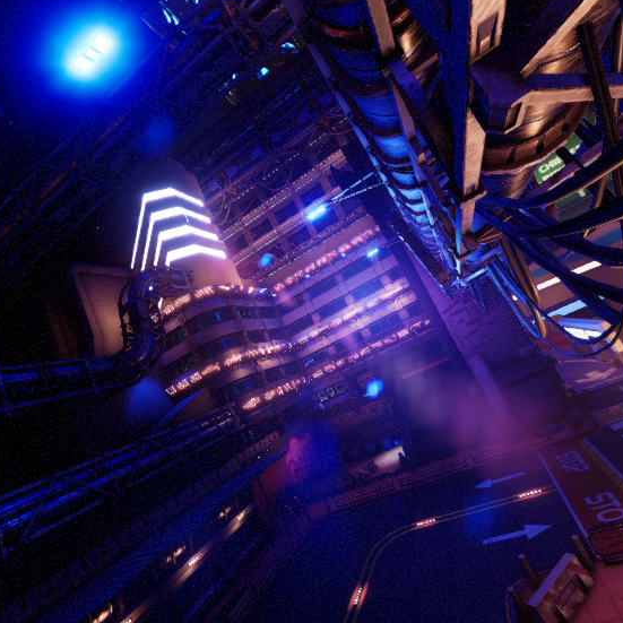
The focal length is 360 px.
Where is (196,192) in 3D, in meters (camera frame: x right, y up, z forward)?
(-14.64, 15.01, 46.04)

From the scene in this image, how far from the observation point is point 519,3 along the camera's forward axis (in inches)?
90.6

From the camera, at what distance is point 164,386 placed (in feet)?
124

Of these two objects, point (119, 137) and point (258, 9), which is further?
point (119, 137)

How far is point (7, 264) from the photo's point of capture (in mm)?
22210

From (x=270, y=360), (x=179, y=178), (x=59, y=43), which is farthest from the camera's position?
(x=59, y=43)

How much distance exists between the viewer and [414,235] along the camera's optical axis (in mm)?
11956

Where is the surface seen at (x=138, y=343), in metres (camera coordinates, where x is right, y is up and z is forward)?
(-13.51, -2.49, 28.22)

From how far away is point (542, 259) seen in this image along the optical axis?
511cm

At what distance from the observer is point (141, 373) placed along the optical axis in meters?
28.5

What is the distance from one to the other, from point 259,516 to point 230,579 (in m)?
5.40

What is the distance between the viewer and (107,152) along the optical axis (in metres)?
18.4

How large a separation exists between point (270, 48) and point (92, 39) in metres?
13.4

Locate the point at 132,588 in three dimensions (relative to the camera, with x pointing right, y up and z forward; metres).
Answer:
(-9.12, -14.14, 18.30)

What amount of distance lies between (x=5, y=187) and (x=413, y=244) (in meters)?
65.9

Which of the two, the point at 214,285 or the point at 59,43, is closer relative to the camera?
the point at 214,285

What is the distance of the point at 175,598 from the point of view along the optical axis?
20.4 m

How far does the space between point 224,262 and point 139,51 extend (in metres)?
47.6

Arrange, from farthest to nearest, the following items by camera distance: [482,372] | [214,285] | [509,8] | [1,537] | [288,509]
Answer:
[214,285] → [288,509] → [482,372] → [1,537] → [509,8]

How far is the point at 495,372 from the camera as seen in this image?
26.7m

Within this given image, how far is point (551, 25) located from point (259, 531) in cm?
3230

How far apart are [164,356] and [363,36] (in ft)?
125

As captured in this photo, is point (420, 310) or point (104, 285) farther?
point (420, 310)
